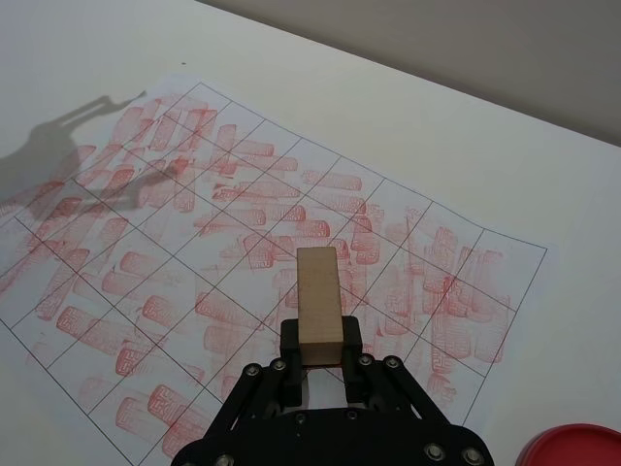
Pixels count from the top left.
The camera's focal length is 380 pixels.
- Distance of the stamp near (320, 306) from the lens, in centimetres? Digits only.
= 17
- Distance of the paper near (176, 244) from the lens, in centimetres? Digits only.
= 22
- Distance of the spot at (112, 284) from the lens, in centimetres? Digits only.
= 21
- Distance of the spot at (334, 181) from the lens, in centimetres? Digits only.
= 24
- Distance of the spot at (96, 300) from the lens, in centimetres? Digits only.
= 20
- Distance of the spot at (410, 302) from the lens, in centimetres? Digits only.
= 20
